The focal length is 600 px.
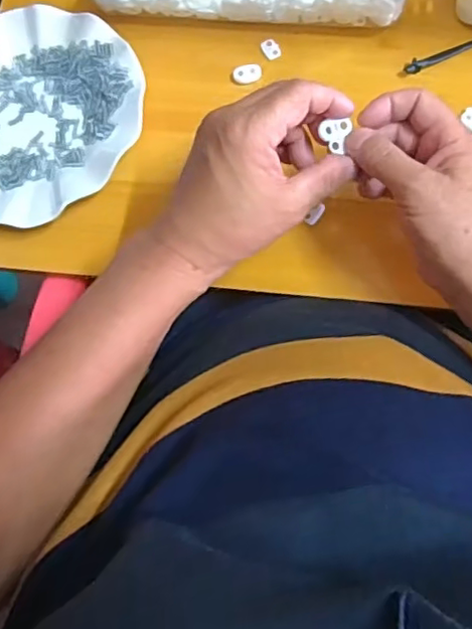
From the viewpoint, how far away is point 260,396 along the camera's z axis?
1.108ft

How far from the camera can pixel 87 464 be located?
38.3 centimetres

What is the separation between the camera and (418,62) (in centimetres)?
43.7

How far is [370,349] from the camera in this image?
344mm

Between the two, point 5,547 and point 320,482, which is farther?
point 5,547

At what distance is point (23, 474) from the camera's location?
35.0 cm

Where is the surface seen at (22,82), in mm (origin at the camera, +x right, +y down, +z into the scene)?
(-174, -194, 499)

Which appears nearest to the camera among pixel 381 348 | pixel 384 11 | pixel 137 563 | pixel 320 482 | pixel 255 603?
pixel 255 603

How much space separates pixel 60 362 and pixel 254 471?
0.12 meters

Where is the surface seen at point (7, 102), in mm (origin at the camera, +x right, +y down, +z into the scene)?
(-185, -177, 502)

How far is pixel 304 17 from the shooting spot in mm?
444

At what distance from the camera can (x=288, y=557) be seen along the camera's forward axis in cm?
26.1

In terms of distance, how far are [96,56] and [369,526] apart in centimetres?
39.9

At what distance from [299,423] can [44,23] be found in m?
0.39

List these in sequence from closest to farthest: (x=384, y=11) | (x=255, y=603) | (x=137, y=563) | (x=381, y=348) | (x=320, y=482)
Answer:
1. (x=255, y=603)
2. (x=137, y=563)
3. (x=320, y=482)
4. (x=381, y=348)
5. (x=384, y=11)

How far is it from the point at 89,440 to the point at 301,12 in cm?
33.6

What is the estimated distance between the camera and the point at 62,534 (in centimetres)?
37.8

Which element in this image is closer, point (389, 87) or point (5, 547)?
point (5, 547)

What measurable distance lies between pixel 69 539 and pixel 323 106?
278mm

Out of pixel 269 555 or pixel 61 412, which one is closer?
pixel 269 555

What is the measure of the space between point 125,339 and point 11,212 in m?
0.18

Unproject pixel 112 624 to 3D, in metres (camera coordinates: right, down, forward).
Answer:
(-0.040, 0.103, 0.244)

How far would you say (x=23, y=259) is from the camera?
474 millimetres
